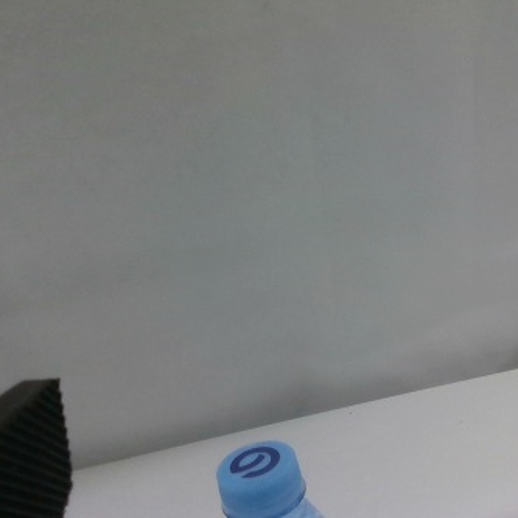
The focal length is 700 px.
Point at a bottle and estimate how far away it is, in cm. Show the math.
Location: (279, 484)
Edge pixels: (216, 479), (302, 479)
Size in pixels = 302 - 216 = 86 px
Actual size ~ 3.2 cm
Depth = focal length * actual size / size in pixels = 700 * 3.2 / 86 = 26.0 cm
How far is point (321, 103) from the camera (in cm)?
55.5
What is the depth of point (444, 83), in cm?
56.2
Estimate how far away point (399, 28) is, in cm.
54.6
